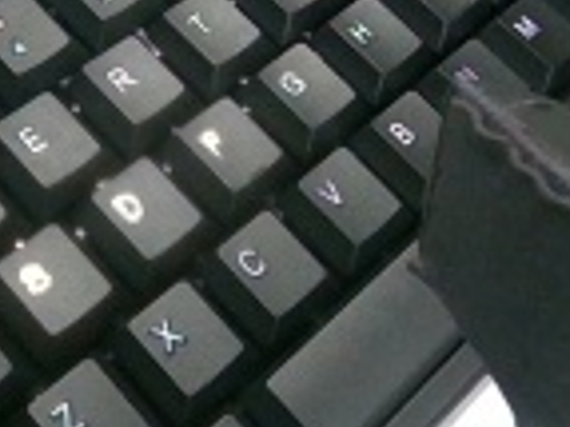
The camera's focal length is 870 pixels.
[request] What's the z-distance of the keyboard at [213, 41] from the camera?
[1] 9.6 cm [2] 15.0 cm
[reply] 2
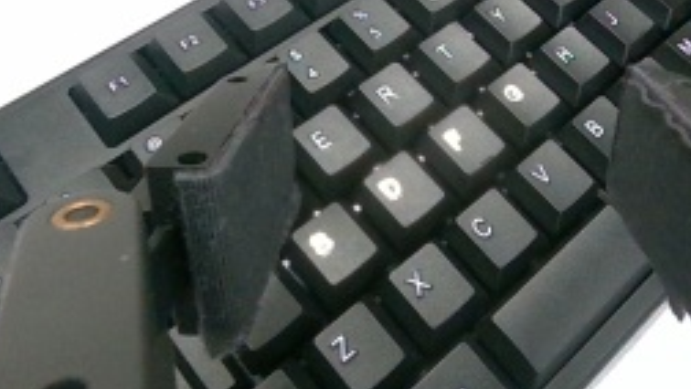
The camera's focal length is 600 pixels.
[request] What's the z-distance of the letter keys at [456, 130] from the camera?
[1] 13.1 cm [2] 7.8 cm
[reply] 1
